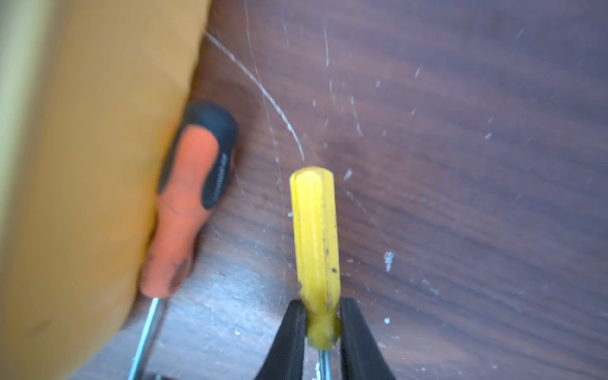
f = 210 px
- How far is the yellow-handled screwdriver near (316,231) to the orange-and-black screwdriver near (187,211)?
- 2.2 inches
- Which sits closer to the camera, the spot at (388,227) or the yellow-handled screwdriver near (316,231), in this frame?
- the yellow-handled screwdriver near (316,231)
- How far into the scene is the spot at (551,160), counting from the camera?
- 4.5 inches
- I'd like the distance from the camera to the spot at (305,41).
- 4.4 inches
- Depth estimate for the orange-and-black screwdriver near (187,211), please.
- 3.5 inches
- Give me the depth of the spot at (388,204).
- 4.5 inches
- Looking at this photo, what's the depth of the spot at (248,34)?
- 4.3 inches
